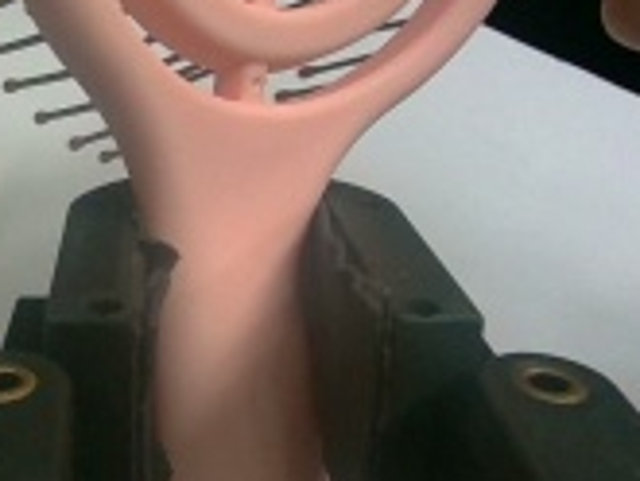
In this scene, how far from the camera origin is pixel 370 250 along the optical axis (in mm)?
90

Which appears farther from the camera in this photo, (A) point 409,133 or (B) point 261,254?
(A) point 409,133

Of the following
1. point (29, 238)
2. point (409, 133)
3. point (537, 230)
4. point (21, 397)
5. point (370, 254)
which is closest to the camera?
point (21, 397)

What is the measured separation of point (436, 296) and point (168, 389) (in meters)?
0.030

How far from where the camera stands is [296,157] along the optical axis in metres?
0.091

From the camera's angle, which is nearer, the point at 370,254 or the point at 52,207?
the point at 370,254

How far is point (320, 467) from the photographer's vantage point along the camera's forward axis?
0.097 m

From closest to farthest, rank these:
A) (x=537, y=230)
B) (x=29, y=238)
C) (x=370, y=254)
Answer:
(x=370, y=254), (x=29, y=238), (x=537, y=230)

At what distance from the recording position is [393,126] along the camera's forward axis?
45.6cm

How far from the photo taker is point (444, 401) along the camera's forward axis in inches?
3.15

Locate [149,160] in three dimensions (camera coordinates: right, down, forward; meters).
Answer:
(-0.017, -0.008, 0.084)

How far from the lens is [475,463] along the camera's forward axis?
7.4cm

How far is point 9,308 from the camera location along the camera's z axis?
288 mm

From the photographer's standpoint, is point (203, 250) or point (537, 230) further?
point (537, 230)

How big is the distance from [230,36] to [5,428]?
0.044m

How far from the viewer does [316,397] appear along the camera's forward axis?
9.5 cm

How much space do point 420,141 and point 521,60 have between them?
14.1 centimetres

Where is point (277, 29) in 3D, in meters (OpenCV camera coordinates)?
(-0.004, -0.021, 0.086)

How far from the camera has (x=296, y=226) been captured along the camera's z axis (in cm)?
9.5

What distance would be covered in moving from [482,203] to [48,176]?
206 millimetres

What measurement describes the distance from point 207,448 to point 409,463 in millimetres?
22

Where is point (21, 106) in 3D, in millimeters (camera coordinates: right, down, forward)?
(-140, -63, 378)

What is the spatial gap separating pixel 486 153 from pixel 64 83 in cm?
22.0
